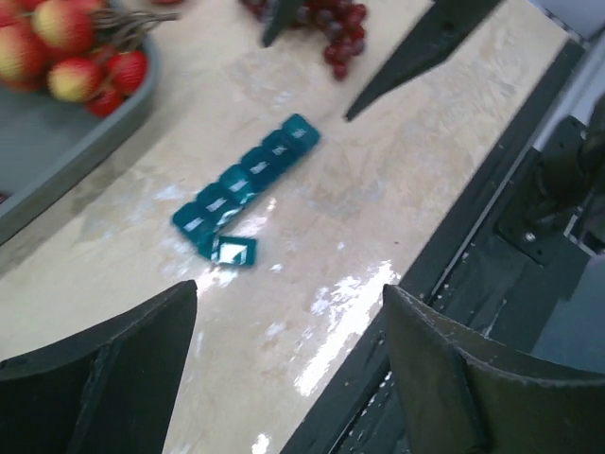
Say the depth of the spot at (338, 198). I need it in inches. 15.6 in.
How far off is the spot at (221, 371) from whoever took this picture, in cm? The spot at (221, 371) sits about 33.6 cm away.
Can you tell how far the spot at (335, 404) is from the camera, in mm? Close to 347 mm.
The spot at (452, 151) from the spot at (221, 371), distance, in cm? That's roughly 34.9 cm.
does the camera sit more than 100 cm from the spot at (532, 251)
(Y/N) N
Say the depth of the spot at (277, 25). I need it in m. The depth is 0.224 m.
